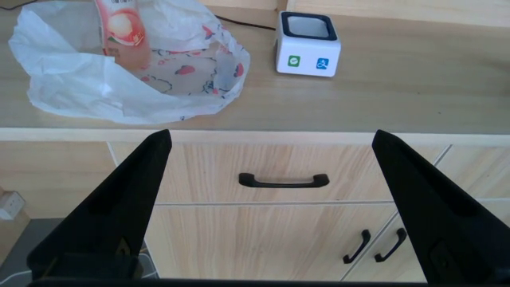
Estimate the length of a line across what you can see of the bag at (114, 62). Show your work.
Real size ≈ 25.5 cm
Edges: (18, 62), (250, 62)
Size in pixels = 250 − 18 = 232 px
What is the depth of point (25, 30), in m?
0.26
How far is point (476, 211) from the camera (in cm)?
8.1
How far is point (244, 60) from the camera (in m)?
0.37
